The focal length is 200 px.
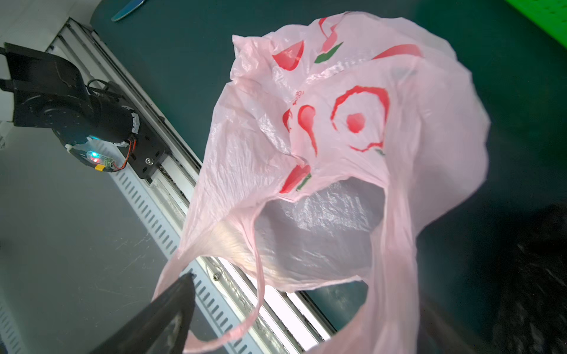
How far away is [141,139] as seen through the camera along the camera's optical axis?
14.18 inches

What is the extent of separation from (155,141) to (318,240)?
0.321m

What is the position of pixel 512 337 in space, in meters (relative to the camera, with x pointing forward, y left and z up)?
(0.211, -0.240, -0.163)

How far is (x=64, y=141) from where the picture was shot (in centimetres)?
29.6

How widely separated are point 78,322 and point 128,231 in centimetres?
17.7

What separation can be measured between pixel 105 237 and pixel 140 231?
0.254ft

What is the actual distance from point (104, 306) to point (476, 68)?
67.3cm

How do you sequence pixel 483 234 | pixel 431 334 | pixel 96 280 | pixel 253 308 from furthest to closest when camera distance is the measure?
pixel 96 280
pixel 253 308
pixel 483 234
pixel 431 334

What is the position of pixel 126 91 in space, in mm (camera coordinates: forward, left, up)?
(390, 314, 151)

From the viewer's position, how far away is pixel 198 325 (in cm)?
30.6

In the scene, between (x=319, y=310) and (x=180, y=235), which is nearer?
(x=319, y=310)

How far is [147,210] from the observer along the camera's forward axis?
35.0cm

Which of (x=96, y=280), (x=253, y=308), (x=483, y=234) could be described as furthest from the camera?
(x=96, y=280)

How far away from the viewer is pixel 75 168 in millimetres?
400

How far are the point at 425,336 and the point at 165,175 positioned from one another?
1.281 ft

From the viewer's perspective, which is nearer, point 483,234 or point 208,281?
point 483,234

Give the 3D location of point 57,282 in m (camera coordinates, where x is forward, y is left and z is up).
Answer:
(0.377, 0.434, -0.192)

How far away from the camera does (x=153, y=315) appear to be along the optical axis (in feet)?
0.221

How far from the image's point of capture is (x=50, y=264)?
386 mm

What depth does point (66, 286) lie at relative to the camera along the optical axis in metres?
0.371

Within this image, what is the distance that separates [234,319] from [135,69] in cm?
46.4

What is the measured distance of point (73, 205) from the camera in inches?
15.34

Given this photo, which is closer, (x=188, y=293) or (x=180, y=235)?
(x=188, y=293)
